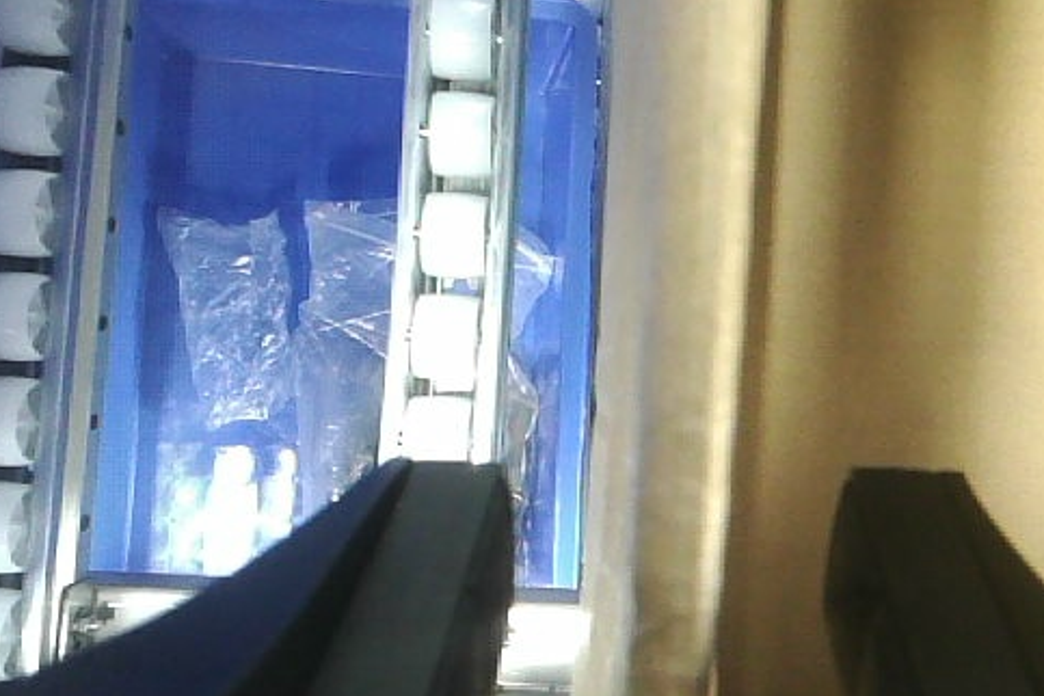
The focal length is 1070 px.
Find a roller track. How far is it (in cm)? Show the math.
Pixel: (452, 165)
Opposite edges: (402, 145), (514, 151)
Apparent size = √((514 - 402)² + (151 - 145)²) = 112 px
True size ≈ 4.2 cm
Depth = focal length × true size / apparent size = 1070 × 4.2 / 112 = 40.1 cm
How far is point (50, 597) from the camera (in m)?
0.38
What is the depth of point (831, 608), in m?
0.12
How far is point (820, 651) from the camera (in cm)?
32.7
